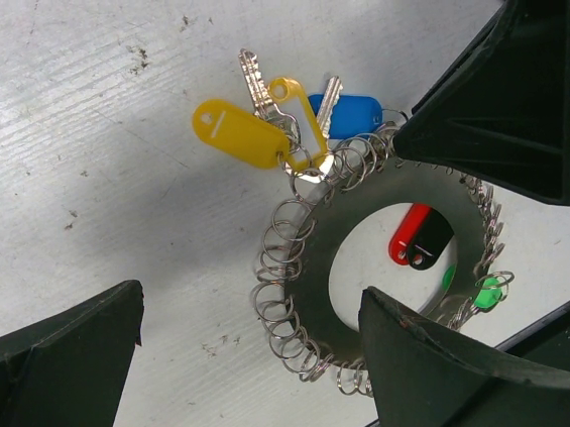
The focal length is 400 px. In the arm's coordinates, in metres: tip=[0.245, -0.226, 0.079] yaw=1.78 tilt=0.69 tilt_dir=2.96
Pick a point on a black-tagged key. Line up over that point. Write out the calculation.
Black-tagged key: at (433, 236)
Where the gripper would land: (217, 248)
Gap right in the picture ≈ 0.132 m
Gap up in the picture ≈ 0.000 m
Picture right, in the arm's axes = (cos(yaw), sin(yaw)) = (cos(1.78), sin(1.78)) = (-0.208, 0.978)
Picture up, in the arm's axes = (-sin(yaw), cos(yaw)) = (-0.978, -0.208)
Move = gap right · picture right + gap up · picture up = 0.132 · (-0.208, 0.978) + 0.000 · (-0.978, -0.208) = (-0.027, 0.129) m
New position = tip + move = (0.245, -0.226) + (-0.027, 0.129) = (0.218, -0.097) m
Distance to move = √((-0.027)² + 0.129²) = 0.132 m
Lined up before the move (within 0.02 m)? 0.132 ≥ 0.02, so no
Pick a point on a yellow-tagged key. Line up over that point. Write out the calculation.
Yellow-tagged key: at (225, 126)
Where the gripper would land: (217, 248)
Gap right in the picture ≈ 0.004 m
Gap up in the picture ≈ 0.062 m
Picture right, in the arm's axes = (cos(yaw), sin(yaw)) = (cos(1.78), sin(1.78)) = (-0.208, 0.978)
Picture up, in the arm's axes = (-sin(yaw), cos(yaw)) = (-0.978, -0.208)
Move = gap right · picture right + gap up · picture up = 0.004 · (-0.208, 0.978) + 0.062 · (-0.978, -0.208) = (-0.061, -0.009) m
New position = tip + move = (0.245, -0.226) + (-0.061, -0.009) = (0.184, -0.235) m
Distance to move = √((-0.061)² + (-0.009)²) = 0.062 m
Lined up before the move (within 0.02 m)? 0.062 ≥ 0.02, so no
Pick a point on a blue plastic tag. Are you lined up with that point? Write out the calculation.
Blue plastic tag: at (357, 115)
Where the gripper would land: (217, 248)
Gap right in the picture ≈ 0.074 m
Gap up in the picture ≈ 0.068 m
Picture right, in the arm's axes = (cos(yaw), sin(yaw)) = (cos(1.78), sin(1.78)) = (-0.208, 0.978)
Picture up, in the arm's axes = (-sin(yaw), cos(yaw)) = (-0.978, -0.208)
Move = gap right · picture right + gap up · picture up = 0.074 · (-0.208, 0.978) + 0.068 · (-0.978, -0.208) = (-0.082, 0.058) m
New position = tip + move = (0.245, -0.226) + (-0.082, 0.058) = (0.163, -0.168) m
Distance to move = √((-0.082)² + 0.058²) = 0.100 m
Lined up (within 0.02 m)? 0.100 ≥ 0.02, so no
